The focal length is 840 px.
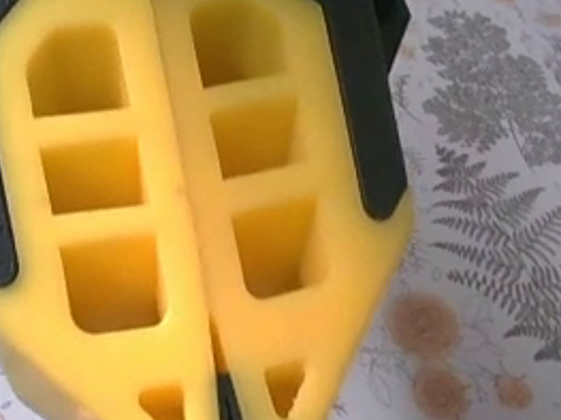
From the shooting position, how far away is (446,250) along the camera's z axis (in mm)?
483

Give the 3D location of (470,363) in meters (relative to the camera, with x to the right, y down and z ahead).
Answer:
(0.098, 0.081, 0.436)

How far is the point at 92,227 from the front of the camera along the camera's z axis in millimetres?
88

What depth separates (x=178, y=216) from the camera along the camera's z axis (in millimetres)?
90

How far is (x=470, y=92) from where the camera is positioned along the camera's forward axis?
22.78 inches

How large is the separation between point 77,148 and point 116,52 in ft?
0.039

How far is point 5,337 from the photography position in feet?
0.282

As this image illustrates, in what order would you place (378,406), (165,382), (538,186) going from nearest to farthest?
(165,382)
(378,406)
(538,186)

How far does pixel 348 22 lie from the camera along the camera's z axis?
99 millimetres

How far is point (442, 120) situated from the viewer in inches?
21.84

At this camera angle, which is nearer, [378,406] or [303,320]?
[303,320]

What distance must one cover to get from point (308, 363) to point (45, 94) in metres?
0.042

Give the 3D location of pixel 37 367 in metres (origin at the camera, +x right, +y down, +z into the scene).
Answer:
(-0.026, 0.017, 0.086)

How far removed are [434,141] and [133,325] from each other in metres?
0.459

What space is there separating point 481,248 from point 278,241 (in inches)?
16.09

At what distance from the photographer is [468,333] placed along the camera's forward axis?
1.471ft

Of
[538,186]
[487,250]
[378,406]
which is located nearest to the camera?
[378,406]

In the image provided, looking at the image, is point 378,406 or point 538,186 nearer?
point 378,406

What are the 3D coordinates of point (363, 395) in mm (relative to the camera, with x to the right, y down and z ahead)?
(41, 93, 413)

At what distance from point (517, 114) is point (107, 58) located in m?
0.510

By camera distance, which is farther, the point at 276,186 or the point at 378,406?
the point at 378,406

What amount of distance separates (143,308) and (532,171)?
474mm

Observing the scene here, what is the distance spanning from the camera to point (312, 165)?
0.095 meters
